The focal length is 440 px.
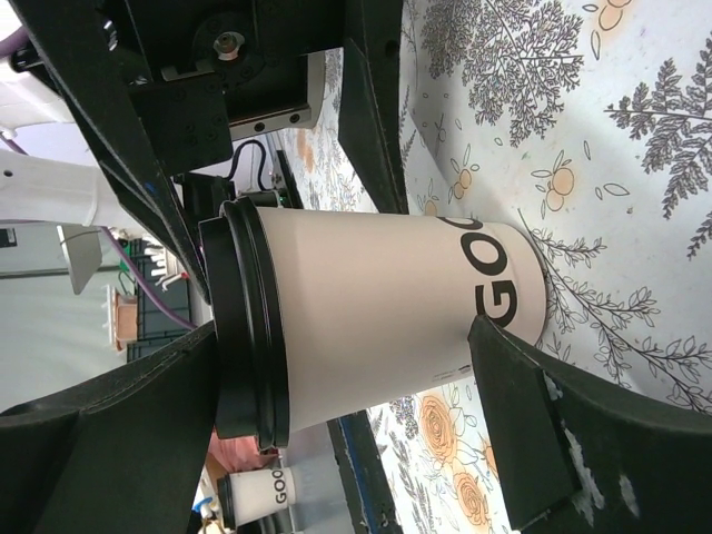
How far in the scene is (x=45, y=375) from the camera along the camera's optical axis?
8.430 feet

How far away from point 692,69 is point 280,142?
21.11 inches

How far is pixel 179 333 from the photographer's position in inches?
101.34

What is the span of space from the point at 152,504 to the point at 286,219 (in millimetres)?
83

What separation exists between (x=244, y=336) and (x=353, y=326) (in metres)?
0.03

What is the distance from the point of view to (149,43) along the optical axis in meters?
0.18

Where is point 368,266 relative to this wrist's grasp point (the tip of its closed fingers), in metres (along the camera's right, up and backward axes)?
(0.005, 0.021, 0.012)

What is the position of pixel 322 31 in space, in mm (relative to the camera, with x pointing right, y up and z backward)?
(-15, 108, -195)

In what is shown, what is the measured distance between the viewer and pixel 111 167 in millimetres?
186

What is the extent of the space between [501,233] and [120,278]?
323.3 cm

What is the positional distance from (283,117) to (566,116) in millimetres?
140

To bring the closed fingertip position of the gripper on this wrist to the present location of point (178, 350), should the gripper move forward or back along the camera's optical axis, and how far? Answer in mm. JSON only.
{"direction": "back", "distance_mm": 39}

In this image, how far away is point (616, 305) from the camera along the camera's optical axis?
0.14m

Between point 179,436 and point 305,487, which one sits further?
point 305,487

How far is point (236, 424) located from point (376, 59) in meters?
0.15

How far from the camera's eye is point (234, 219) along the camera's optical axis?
12.9 centimetres

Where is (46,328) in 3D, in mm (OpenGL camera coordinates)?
(-1942, -356, -2707)

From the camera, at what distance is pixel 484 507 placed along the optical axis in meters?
0.22

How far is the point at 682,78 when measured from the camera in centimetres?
11.8

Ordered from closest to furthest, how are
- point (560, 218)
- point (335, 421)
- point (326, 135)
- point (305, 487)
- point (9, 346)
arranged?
1. point (560, 218)
2. point (326, 135)
3. point (335, 421)
4. point (305, 487)
5. point (9, 346)

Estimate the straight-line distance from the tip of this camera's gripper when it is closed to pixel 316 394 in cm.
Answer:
2.7

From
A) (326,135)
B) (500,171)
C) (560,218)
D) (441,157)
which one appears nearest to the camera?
(560,218)

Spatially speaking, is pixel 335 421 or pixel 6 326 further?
pixel 6 326

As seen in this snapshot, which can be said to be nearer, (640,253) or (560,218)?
(640,253)

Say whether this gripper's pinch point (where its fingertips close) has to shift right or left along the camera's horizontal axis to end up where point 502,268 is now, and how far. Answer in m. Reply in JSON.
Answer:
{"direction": "right", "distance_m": 0.054}

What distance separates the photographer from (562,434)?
3.32 inches

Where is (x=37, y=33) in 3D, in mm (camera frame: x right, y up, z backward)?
(-100, 74, -135)
